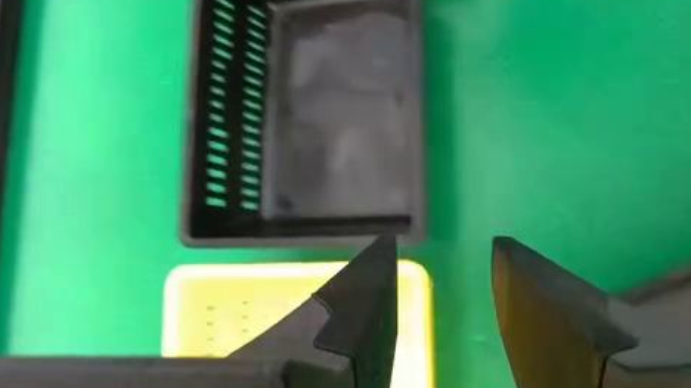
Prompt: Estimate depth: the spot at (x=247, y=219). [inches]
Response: Roughly 10.1in.

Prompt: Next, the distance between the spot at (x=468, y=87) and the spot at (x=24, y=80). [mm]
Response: Roughly 304mm.

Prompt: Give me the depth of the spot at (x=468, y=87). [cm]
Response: Roughly 24.5cm.

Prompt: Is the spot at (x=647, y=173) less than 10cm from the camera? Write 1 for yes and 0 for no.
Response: 0

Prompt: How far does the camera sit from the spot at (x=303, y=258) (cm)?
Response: Roughly 25.0cm.

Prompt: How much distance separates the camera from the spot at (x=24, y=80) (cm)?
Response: Roughly 35.1cm.

